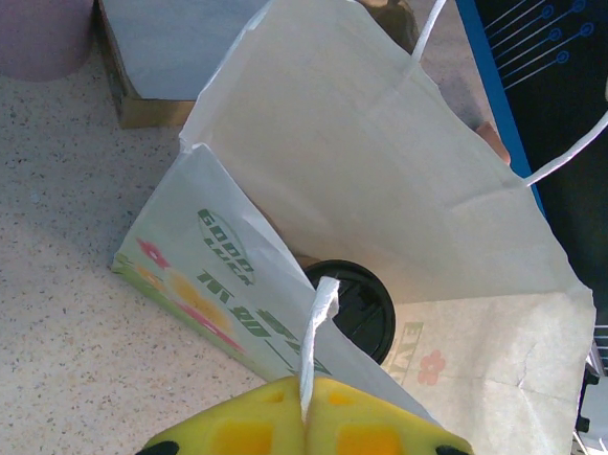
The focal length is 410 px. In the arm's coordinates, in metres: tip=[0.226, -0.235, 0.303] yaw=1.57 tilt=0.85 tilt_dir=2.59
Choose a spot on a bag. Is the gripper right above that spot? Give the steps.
Bag: pixel (384, 157)
Spot straight below the gripper: (129, 357)
Offset right in the picture ≈ 0.105 m
Offset up in the picture ≈ 0.120 m
Picture right, in the arm's axes = (cos(yaw), sin(yaw)) = (cos(1.57), sin(1.57)) = (0.001, 1.000)
Picture up, in the arm's axes = (-sin(yaw), cos(yaw)) = (-1.000, 0.001)
Move = offset right × picture right + offset up × picture up = 0.105 × (0.001, 1.000) + 0.120 × (-1.000, 0.001) = (-0.120, 0.105) m
Goal = tip + move = (0.226, -0.235) + (-0.120, 0.105) = (0.106, -0.130) m
Distance to move = √((-0.120)² + 0.105²) = 0.159 m
Lined up (within 0.02 m)? 0.159 ≥ 0.02, so no
